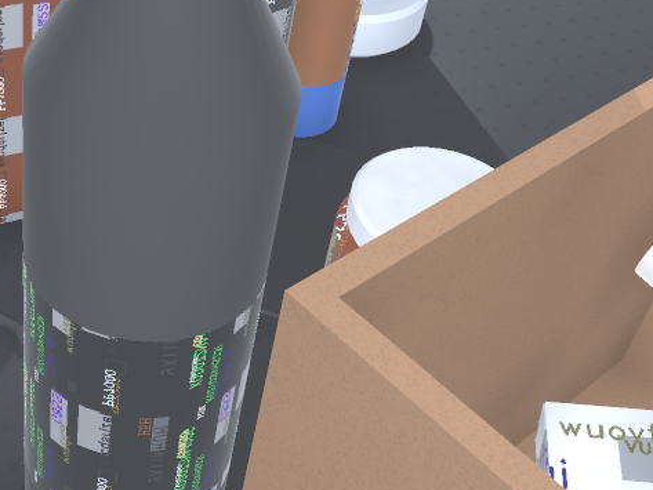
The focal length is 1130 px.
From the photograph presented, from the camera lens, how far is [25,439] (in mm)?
456

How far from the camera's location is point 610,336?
1.881 ft

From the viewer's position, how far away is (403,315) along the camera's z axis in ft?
1.166

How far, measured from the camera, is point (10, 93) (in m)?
0.563

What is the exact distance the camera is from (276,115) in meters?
0.339

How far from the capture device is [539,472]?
0.281 metres

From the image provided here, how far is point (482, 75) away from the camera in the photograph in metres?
0.813

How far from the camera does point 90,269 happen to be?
0.354 m

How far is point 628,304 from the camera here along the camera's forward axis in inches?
22.08
